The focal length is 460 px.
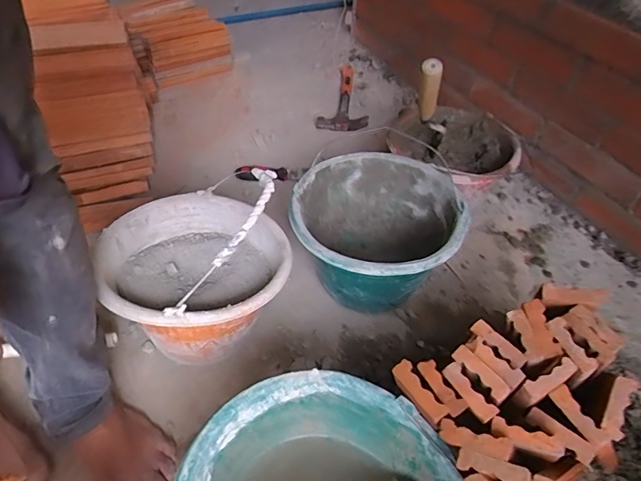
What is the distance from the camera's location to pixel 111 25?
1.04 m

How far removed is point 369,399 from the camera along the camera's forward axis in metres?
0.51

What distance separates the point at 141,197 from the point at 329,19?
1.07 meters

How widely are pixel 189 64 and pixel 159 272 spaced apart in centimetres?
86.5

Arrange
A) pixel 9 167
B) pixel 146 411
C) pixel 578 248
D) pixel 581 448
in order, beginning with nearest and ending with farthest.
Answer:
pixel 9 167, pixel 581 448, pixel 146 411, pixel 578 248

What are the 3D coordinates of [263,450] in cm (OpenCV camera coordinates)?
(-6.5, 23.8, 52.3)

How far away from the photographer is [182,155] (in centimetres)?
113.4

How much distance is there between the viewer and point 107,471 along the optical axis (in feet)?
1.83

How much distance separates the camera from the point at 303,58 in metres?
1.50

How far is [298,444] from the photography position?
55.1 centimetres

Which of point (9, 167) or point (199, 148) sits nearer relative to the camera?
point (9, 167)

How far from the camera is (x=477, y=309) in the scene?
79.7cm

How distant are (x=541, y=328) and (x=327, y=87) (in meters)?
1.04

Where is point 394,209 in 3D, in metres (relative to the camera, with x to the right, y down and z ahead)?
(0.138, -0.058, 0.862)

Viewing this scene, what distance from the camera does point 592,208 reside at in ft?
3.30

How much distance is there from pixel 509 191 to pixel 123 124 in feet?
2.85

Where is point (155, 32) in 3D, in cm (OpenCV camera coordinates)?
(-46.9, -58.9, 130.9)

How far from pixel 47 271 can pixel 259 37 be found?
136.9 centimetres

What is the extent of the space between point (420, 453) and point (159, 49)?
1.25 meters

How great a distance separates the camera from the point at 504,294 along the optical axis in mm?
839

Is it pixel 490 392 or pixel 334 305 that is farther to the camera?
pixel 334 305

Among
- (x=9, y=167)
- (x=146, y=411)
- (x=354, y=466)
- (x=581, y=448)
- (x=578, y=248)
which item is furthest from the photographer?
(x=578, y=248)

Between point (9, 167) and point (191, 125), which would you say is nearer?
point (9, 167)
